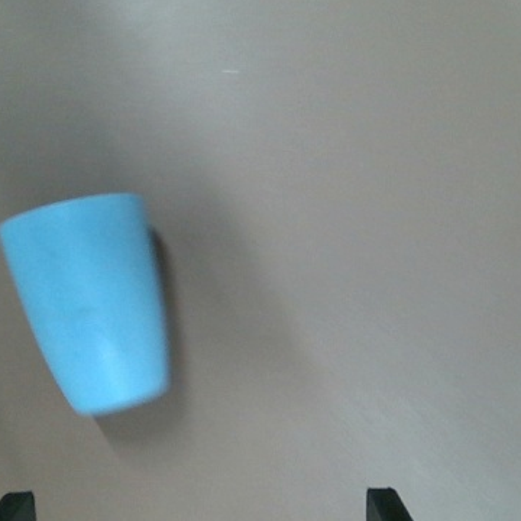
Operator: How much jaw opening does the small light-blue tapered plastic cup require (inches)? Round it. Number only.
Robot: 3
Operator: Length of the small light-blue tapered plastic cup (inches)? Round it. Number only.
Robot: 4
